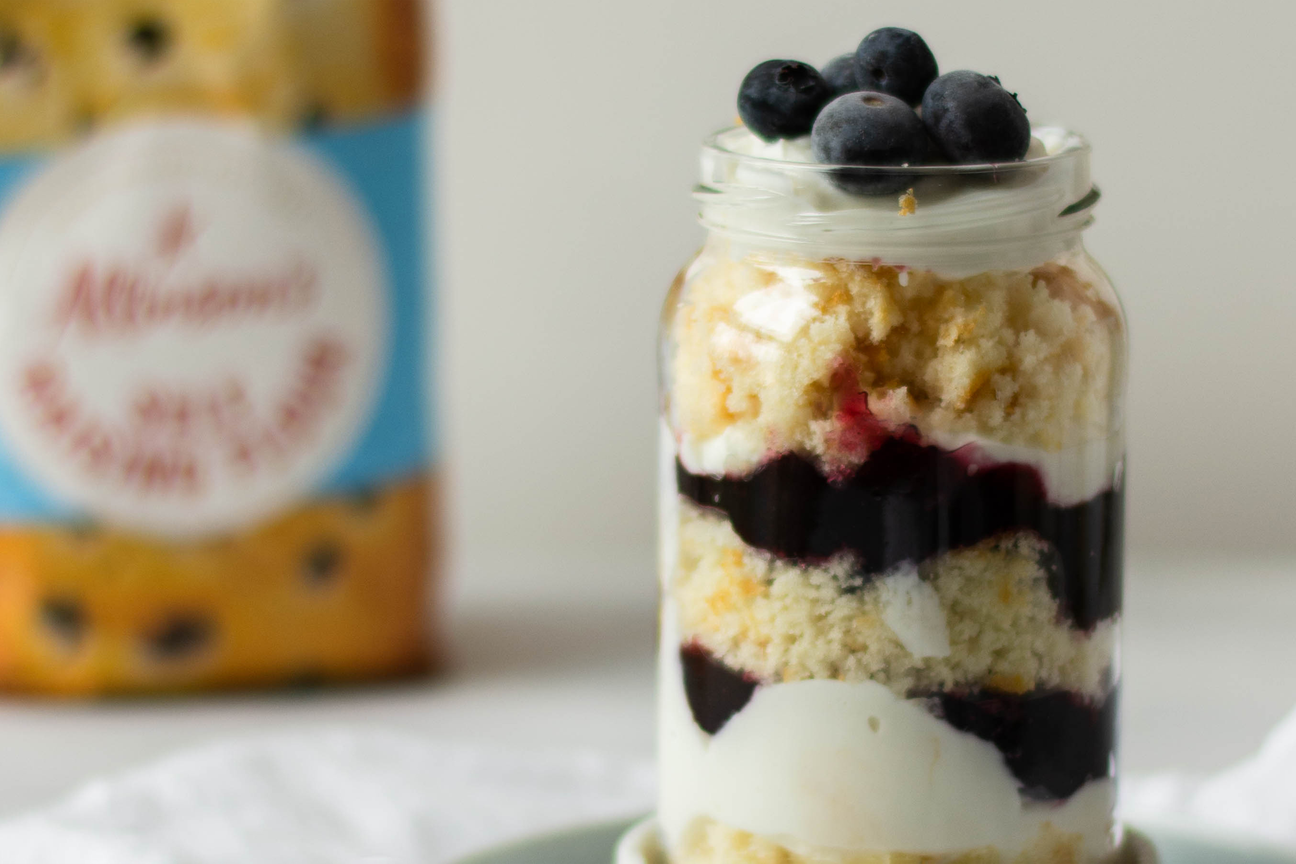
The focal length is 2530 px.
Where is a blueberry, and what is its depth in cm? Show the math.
Pixel: (870, 141)
Edge pixels: (814, 125), (923, 157)
Span in the image = sqrt((923 - 814)**2 + (157 - 125)**2) = 114 px
Physical span ~ 1.6 cm
Distance = focal length * physical span / span in the image = 2530 * 1.6 / 114 = 35.5 cm
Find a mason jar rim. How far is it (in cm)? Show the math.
Pixel: (924, 171)
Edge pixels: (703, 148), (1087, 156)
Span in the image = sqrt((1087 - 703)**2 + (156 - 148)**2) = 384 px
Physical span ~ 5.7 cm
Distance = focal length * physical span / span in the image = 2530 * 5.7 / 384 = 37.6 cm
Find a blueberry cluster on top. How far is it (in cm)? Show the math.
Pixel: (885, 110)
Edge pixels: (737, 97), (1028, 126)
Span in the image = sqrt((1028 - 737)**2 + (126 - 97)**2) = 292 px
Physical span ~ 4.2 cm
Distance = focal length * physical span / span in the image = 2530 * 4.2 / 292 = 36.4 cm
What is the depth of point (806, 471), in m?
0.369
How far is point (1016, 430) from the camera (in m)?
0.367
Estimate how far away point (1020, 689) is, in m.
0.373
